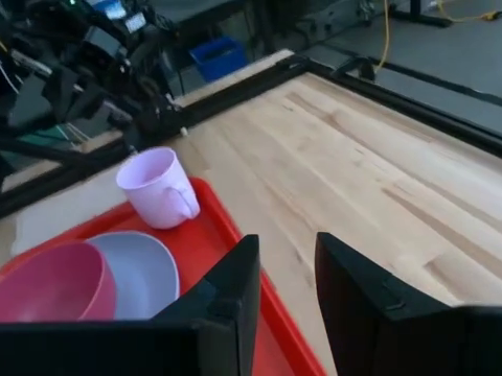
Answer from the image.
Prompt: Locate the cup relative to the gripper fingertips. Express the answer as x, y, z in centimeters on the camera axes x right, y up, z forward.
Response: -13.7, 2.0, 31.7

